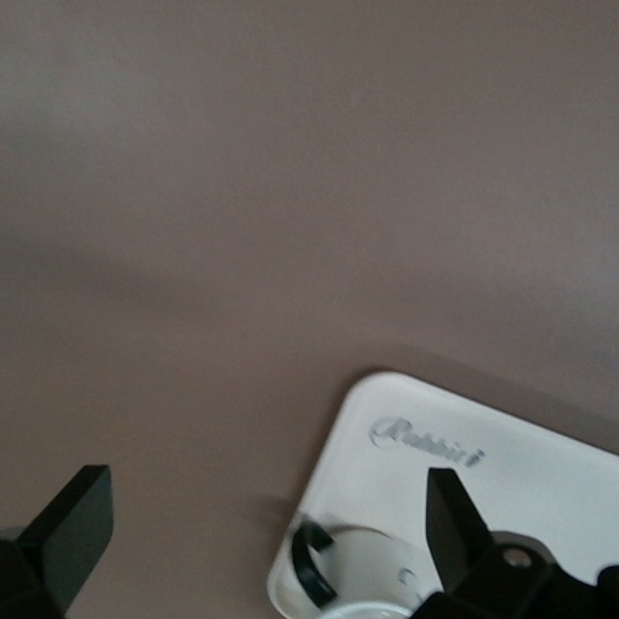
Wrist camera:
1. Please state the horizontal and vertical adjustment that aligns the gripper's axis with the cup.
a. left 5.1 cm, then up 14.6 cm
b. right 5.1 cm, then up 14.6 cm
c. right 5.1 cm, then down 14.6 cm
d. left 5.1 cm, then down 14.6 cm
c
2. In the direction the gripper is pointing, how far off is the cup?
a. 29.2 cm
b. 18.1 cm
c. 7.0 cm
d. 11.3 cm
b
